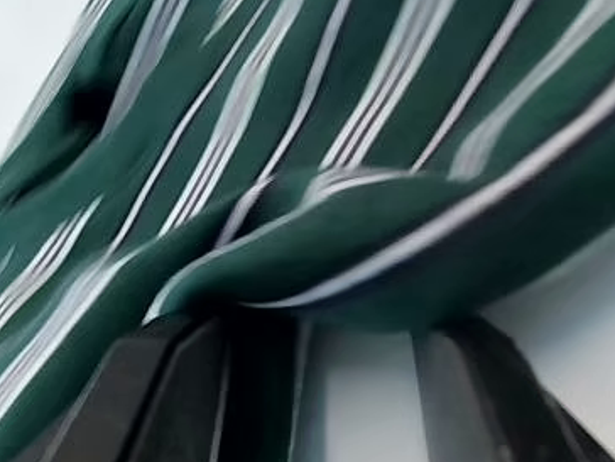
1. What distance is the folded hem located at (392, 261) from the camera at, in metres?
0.077 m
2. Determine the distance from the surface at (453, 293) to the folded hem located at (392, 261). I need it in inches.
0.4 in
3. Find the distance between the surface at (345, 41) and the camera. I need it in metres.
0.127 m
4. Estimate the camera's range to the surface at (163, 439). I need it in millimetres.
64 mm
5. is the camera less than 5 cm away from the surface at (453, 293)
no
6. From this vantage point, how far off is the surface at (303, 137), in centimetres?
12.4 cm
